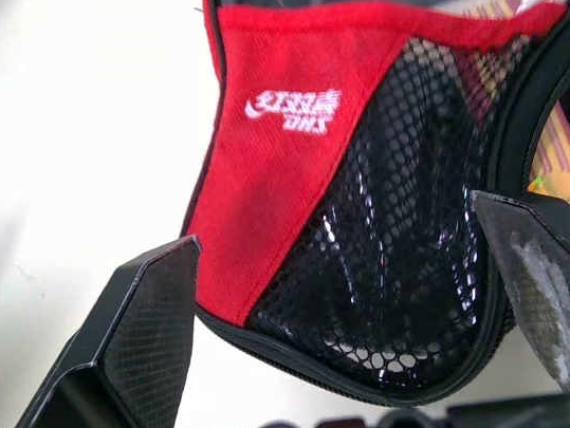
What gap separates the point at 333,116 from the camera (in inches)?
5.26

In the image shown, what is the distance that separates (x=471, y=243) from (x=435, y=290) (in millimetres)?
16

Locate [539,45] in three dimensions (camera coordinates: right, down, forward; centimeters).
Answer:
(7.0, -4.7, 11.2)

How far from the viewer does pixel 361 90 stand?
129 millimetres

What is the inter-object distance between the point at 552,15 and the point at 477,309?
0.08 m

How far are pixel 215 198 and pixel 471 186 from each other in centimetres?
8.2

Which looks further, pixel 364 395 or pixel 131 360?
pixel 364 395

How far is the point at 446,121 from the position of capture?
0.393 ft

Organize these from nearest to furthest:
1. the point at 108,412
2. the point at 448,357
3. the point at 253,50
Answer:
the point at 108,412
the point at 448,357
the point at 253,50

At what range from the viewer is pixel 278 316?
13.0 centimetres

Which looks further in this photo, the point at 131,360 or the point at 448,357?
the point at 448,357

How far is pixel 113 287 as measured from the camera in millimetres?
75

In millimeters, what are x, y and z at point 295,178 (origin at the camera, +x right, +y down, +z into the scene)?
(4, -12, 137)

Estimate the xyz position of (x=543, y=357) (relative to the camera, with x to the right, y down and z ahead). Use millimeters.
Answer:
(49, 27, 77)

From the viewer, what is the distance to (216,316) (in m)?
0.14

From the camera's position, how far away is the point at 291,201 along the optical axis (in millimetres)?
136

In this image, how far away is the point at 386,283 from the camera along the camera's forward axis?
0.12 meters

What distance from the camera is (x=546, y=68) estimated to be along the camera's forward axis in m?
0.11

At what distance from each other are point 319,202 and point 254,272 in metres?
0.03

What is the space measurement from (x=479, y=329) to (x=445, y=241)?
0.96 inches

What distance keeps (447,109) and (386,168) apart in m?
0.02

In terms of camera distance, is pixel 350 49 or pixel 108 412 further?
pixel 350 49

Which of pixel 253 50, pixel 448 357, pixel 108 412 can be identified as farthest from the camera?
pixel 253 50
